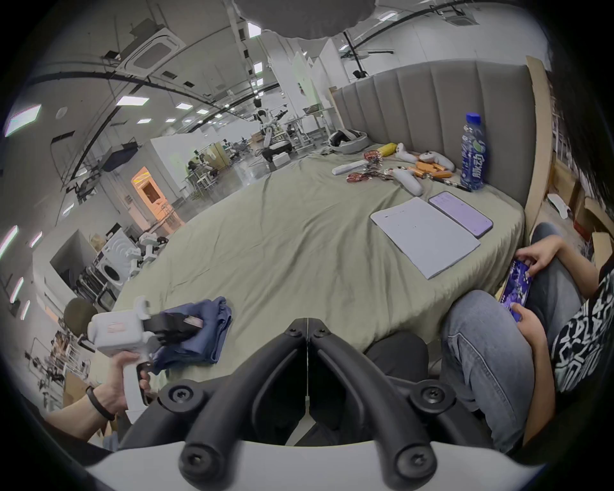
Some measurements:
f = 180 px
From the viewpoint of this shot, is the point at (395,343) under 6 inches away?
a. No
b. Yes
a. No
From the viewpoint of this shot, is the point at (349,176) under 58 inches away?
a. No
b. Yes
b. Yes
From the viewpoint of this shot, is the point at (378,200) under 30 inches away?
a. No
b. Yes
b. Yes
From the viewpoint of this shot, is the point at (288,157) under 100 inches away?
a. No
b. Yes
a. No
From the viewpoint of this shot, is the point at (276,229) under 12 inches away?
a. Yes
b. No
b. No
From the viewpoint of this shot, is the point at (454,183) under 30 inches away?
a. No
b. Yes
b. Yes
